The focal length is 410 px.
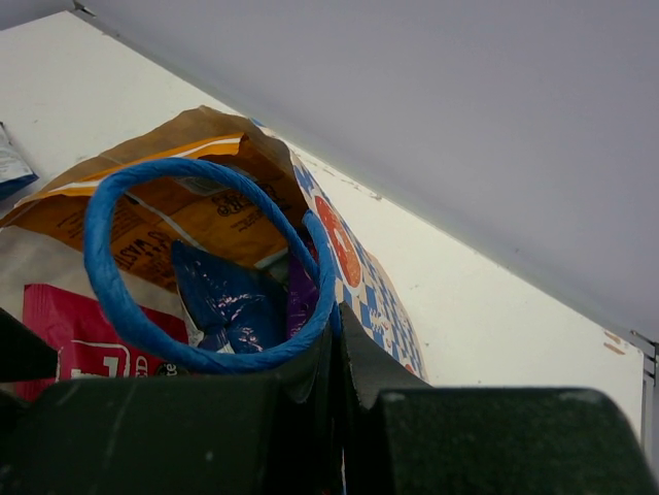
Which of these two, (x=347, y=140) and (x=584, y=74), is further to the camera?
(x=347, y=140)

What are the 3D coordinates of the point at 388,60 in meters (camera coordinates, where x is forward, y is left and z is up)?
(0.525, -0.066, 0.252)

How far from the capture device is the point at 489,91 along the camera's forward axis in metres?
0.488

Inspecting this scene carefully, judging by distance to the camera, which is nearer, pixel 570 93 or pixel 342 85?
pixel 570 93

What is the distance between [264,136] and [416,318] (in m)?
0.375

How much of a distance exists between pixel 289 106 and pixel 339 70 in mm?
121

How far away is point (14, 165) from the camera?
0.441m

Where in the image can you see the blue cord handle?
[113, 278]

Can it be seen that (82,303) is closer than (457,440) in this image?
No

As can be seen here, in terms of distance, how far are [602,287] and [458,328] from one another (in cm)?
24.8

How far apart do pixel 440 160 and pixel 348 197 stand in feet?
0.473

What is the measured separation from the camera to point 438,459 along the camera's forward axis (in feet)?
0.097

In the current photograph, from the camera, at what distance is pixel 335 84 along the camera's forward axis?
58.9 centimetres

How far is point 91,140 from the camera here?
562mm

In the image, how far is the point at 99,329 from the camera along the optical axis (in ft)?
0.951

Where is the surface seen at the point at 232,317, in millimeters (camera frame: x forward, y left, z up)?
(272, 71, -42)

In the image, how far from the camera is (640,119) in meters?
0.430

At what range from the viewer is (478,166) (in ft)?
1.850
